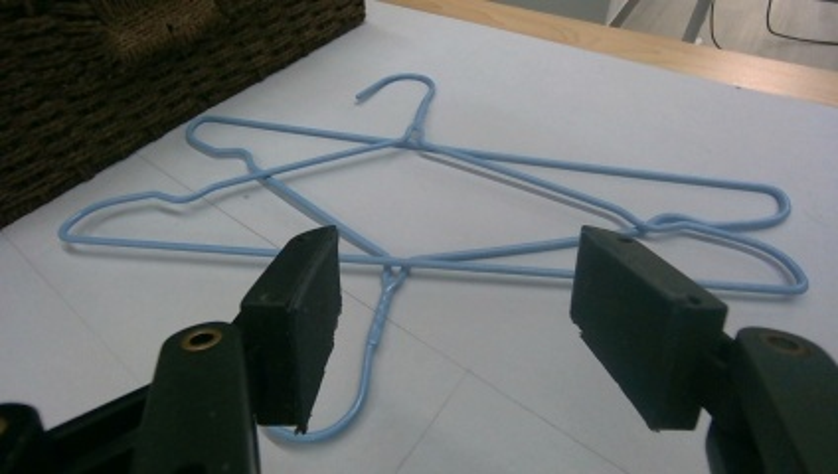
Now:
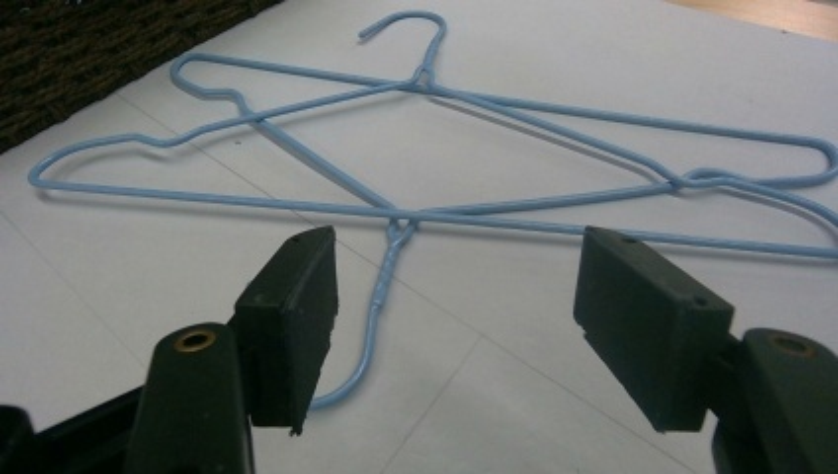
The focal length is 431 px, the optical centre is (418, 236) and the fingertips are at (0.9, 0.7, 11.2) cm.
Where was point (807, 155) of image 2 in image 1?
[759, 200]
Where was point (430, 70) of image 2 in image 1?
[420, 128]
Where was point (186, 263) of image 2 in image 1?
[199, 309]
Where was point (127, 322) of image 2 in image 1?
[143, 364]
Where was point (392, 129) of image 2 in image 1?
[386, 183]
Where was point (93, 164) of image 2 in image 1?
[116, 220]
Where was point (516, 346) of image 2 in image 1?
[499, 380]
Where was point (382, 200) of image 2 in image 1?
[377, 249]
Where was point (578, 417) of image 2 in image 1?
[555, 445]
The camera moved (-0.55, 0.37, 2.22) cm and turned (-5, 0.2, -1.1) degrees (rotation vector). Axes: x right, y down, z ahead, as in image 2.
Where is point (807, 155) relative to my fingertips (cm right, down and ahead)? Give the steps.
In image 1: (759, 200)
Lens distortion: small
Without the rotation = (759, 200) rotated by (5, -0.2, 1.1) degrees = (761, 169)
Disparity in x = 761 − 807 = -46 px
Pixels from centre = 761 − 418 = 343 px
Depth = (focal length × move right − pixels from centre × move ahead) / disparity = (431 × (-0.55) − 343 × 2.22) / (-46) = (-237.05 − 761.46) / (-46) = -998.51 / (-46) = 21.7 cm
Right of the camera ≈ 19.8 cm
Down from the camera ≈ -4.1 cm
Offset = (right, down, depth) − fingertips = (19.8, -4.1, 21.7) − (0.9, 0.7, 11.2) = (18.9, -4.8, 10.5) cm
Would the fingertips close on that exact spot? no
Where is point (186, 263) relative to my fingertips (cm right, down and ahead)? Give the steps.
In image 1: (199, 309)
Lens distortion: small
Without the rotation = (199, 309) rotated by (5, -0.2, 1.1) degrees = (198, 267)
Disparity in x = 198 − 186 = 12 px
Pixels from centre = 198 − 418 = -220 px
Depth = (focal length × move right − pixels from centre × move ahead) / disparity = (431 × (-0.55) − (-220) × 2.22) / 12 = (-237.05 − (-488.4)) / 12 = 251.35 / 12 = 20.9 cm
Right of the camera = (x − centre x) × depth / focal length = (186 − 418) × 20.9 / 431 = -11.3 cm
Down from the camera = (y − centre y) × depth / focal length = (263 − 236) × 20.9 / 431 = 1.3 cm
Offset = (right, down, depth) − fingertips = (-11.3, 1.3, 20.9) − (0.9, 0.7, 11.2) = (-12.2, 0.6, 9.7) cm
Would the fingertips close on that exact spot? no
